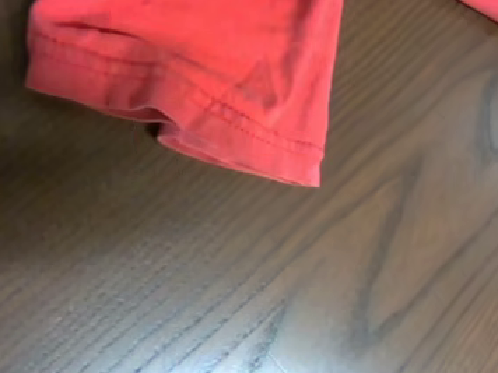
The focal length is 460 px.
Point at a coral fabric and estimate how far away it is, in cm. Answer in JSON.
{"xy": [209, 66], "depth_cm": 18.6}
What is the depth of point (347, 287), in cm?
23.3
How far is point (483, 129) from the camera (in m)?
0.278
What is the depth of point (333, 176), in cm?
22.7
